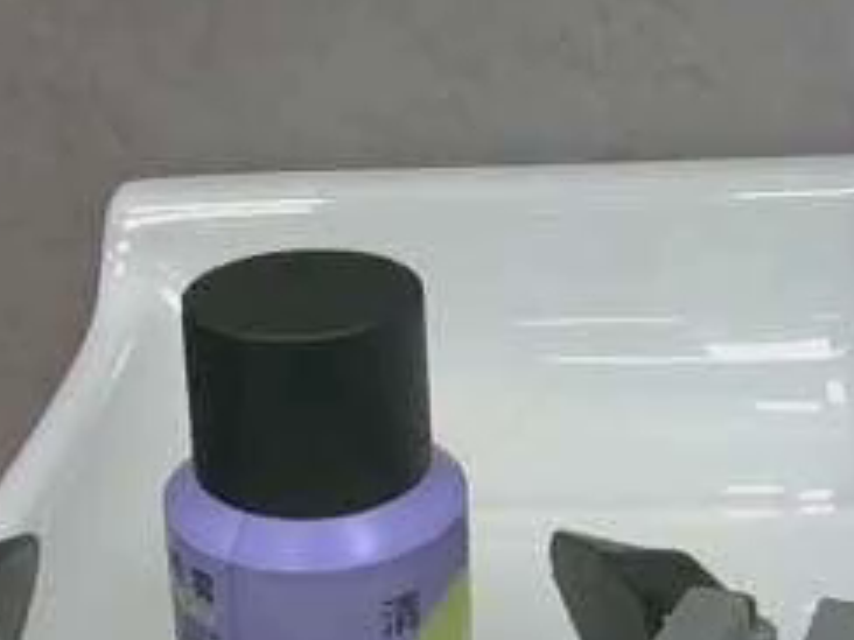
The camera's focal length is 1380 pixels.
Question: The black cap near (306, 340) width (cm)?
Answer: 3.1

